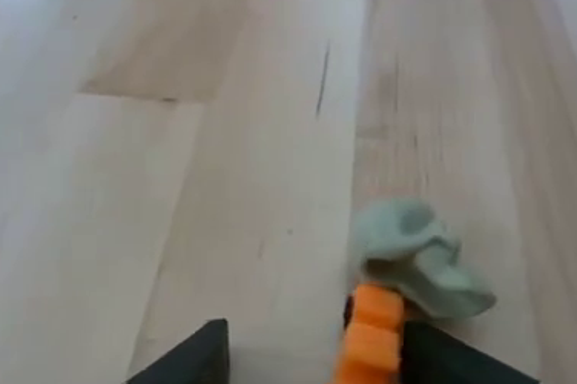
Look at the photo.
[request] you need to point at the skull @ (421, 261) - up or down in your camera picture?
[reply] Up
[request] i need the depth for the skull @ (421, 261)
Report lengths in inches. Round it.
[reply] 4 inches
